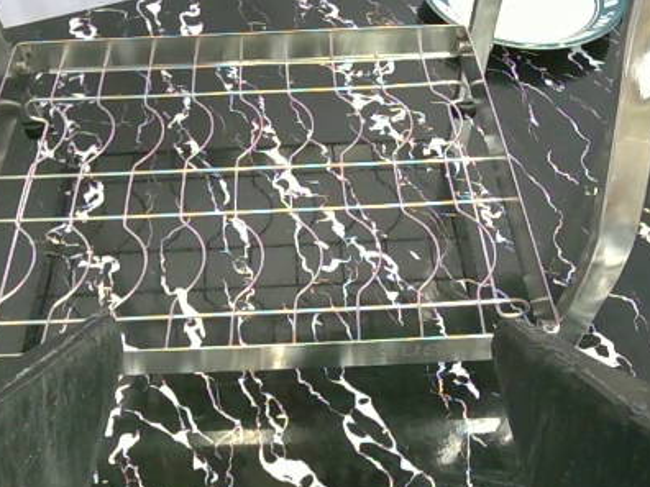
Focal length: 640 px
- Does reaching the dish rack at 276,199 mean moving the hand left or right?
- Left.
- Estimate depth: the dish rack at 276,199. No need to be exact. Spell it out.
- Twenty inches.
